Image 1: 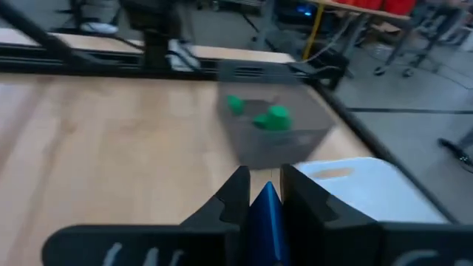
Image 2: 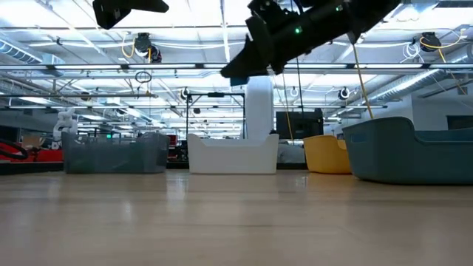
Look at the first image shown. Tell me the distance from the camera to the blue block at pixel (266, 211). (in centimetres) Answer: 8.0 cm.
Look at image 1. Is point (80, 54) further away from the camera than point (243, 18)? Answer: Nope.
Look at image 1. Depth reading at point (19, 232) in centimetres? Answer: 22.1 cm.
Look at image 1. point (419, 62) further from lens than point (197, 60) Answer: Yep.
